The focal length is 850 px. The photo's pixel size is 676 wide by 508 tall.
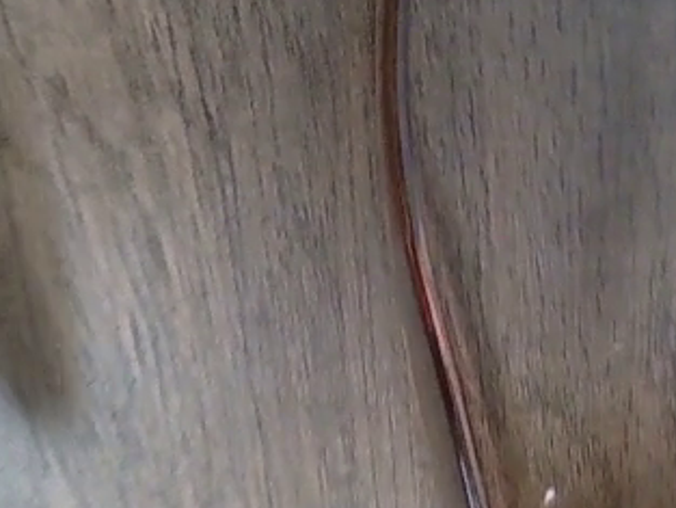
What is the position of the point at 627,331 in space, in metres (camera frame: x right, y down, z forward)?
(0.043, 0.012, 0.127)

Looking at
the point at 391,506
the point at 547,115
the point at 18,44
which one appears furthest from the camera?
the point at 391,506

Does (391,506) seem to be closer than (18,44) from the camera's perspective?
No

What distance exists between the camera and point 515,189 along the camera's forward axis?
4.36 inches

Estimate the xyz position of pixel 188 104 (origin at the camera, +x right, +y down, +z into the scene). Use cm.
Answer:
(-1.6, -1.6, 9.5)

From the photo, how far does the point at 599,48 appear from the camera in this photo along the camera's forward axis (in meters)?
0.105

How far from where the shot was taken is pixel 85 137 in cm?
9.3

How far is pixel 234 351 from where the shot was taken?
0.110m

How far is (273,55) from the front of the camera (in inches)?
3.73

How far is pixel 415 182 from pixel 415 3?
21 mm

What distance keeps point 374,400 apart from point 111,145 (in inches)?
2.03

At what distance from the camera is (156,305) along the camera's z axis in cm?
10.4

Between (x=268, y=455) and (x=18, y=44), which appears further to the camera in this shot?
(x=268, y=455)

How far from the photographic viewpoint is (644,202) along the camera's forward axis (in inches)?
4.62

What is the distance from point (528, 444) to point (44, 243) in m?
0.079

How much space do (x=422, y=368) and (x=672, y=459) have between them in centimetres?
5.4

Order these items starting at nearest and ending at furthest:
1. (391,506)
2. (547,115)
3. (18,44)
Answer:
(18,44) < (547,115) < (391,506)

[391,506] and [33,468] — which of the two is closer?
[33,468]

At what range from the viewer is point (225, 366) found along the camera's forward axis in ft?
0.362

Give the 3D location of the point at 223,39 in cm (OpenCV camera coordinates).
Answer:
(-1.2, -2.3, 9.3)

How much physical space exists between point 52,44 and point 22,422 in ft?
0.157

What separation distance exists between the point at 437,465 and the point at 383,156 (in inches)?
2.03

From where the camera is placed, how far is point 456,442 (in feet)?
0.418
